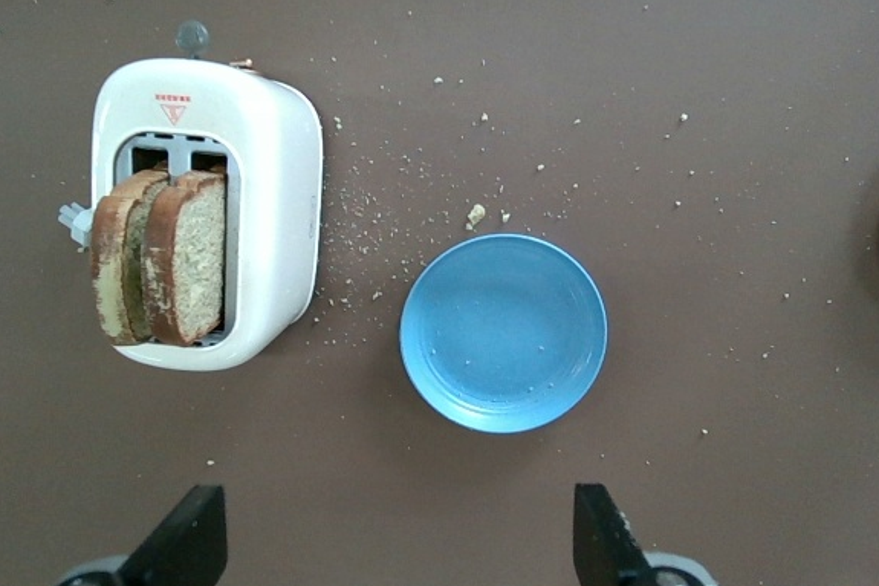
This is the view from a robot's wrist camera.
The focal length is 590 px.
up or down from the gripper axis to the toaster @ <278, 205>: up
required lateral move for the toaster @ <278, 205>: left
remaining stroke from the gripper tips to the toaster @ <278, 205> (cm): 27.1
